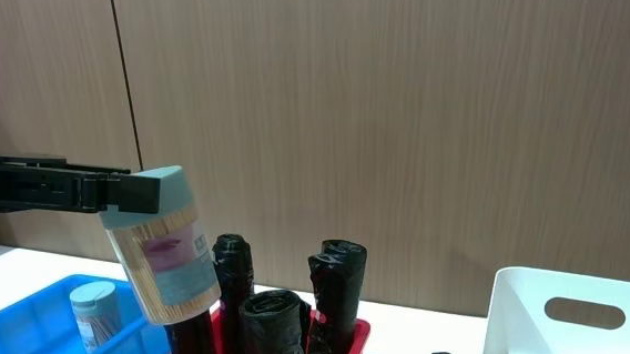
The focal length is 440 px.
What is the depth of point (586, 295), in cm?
46.4
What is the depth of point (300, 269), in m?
0.665
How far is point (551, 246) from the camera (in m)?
0.537
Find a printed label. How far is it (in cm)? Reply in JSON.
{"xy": [180, 261], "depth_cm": 23.6}
